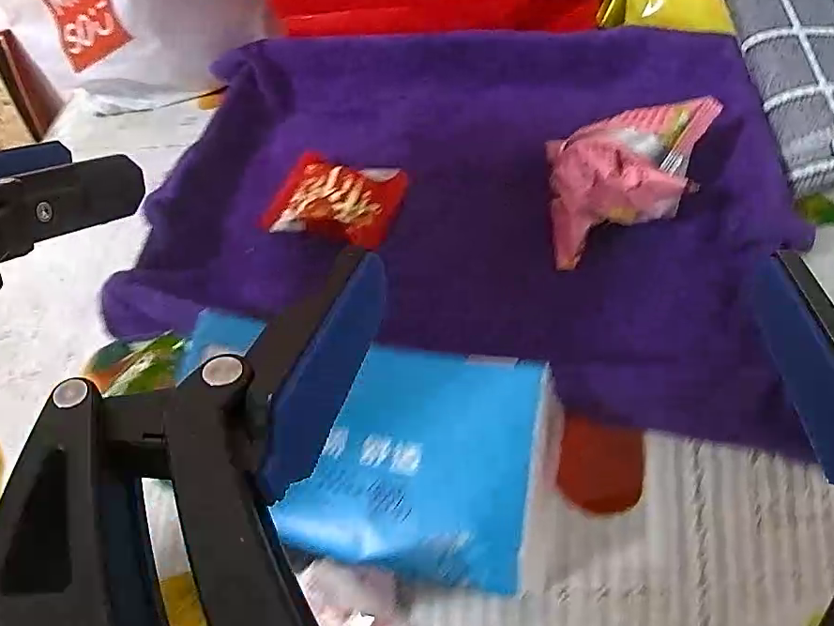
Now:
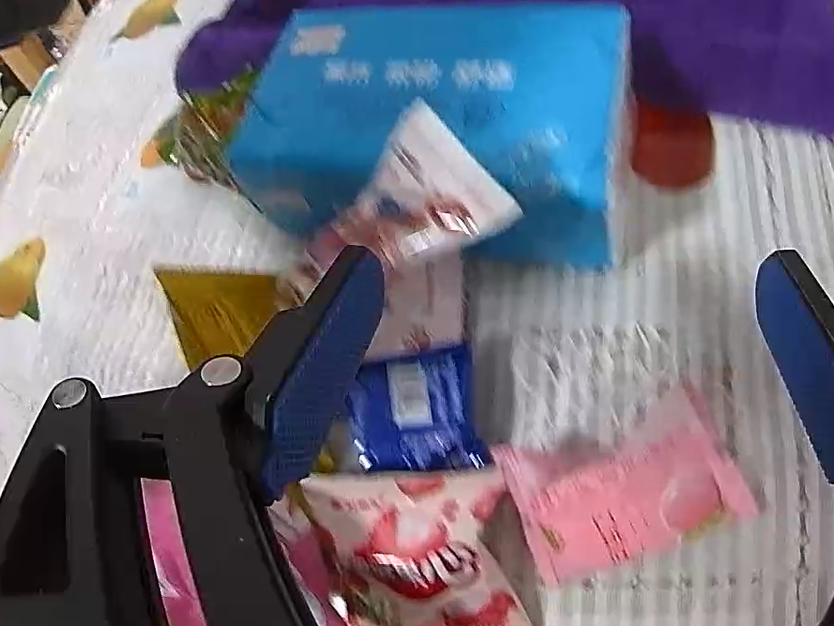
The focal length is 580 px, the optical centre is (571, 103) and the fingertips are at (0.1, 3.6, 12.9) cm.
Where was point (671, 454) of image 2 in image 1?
out of view
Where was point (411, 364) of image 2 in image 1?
out of view
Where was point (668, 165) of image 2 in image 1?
[597, 484]
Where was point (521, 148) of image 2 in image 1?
[432, 544]
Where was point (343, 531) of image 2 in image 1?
out of view
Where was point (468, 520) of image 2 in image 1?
out of view
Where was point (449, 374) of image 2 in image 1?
out of view
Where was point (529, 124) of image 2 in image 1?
[438, 522]
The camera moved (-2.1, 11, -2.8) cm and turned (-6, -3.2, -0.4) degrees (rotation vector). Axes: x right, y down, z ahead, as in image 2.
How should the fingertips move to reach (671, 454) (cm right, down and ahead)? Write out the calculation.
In image 1: out of view, so can't triangulate
Estimated depth ≈ 15.3 cm
Right of the camera ≈ 3.1 cm
Down from the camera ≈ 10.8 cm
From the fingertips = (right, down, depth) - fingertips = (3.1, 10.8, 15.3) - (0.1, 3.6, 12.9) = (3.0, 7.2, 2.4) cm
Between the fingers? no
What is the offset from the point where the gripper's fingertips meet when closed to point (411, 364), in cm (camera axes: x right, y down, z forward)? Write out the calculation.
In image 1: out of view, so can't triangulate
Estimated depth ≈ 18.3 cm
Right of the camera ≈ -5.6 cm
Down from the camera ≈ 9.2 cm
From the fingertips = (right, down, depth) - fingertips = (-5.6, 9.2, 18.3) - (0.1, 3.6, 12.9) = (-5.7, 5.6, 5.4) cm
Between the fingers? no
